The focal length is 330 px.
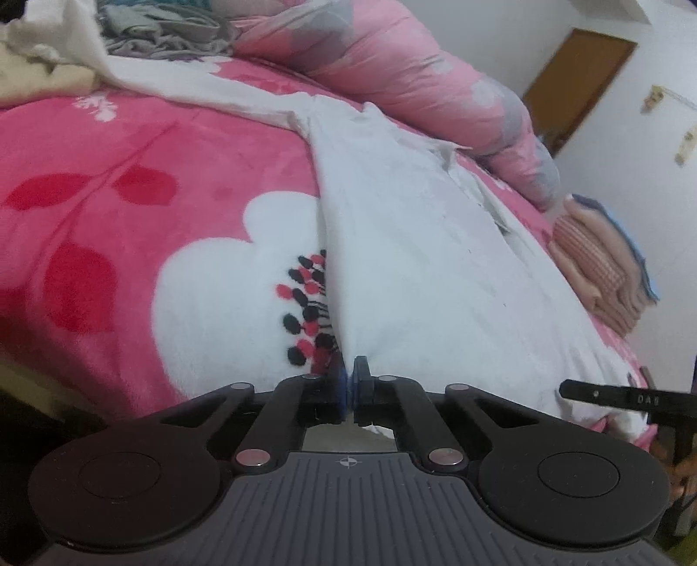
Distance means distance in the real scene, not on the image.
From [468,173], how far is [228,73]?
0.49 m

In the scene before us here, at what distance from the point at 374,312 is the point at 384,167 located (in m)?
0.27

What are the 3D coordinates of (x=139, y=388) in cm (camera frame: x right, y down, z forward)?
(-8.7, 4.2, 11.0)

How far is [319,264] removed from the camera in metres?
0.20

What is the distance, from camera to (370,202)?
0.961 feet

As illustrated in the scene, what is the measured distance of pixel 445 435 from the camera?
0.226 feet

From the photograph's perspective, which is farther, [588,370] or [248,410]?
[588,370]

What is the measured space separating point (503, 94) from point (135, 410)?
1.03 meters

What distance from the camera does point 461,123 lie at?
722 millimetres

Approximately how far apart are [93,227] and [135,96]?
0.20 metres

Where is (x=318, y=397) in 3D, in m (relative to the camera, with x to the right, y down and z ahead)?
(-0.010, 0.034, 0.097)

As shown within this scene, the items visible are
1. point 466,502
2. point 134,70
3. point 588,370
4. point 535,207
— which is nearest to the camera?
point 466,502

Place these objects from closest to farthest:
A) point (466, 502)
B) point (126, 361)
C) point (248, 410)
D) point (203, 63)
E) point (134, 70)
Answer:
1. point (466, 502)
2. point (248, 410)
3. point (126, 361)
4. point (134, 70)
5. point (203, 63)

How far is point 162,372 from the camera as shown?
11.9 centimetres

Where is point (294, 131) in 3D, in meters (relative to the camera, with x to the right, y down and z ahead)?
(-0.066, -0.181, 0.346)

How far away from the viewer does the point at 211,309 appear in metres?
0.14

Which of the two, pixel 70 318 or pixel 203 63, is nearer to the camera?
pixel 70 318

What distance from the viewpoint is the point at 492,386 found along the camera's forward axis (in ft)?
0.65

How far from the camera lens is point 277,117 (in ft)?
1.08

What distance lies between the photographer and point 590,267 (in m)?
0.57

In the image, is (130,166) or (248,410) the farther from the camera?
(130,166)

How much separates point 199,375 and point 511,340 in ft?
0.81

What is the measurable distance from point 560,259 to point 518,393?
589 millimetres
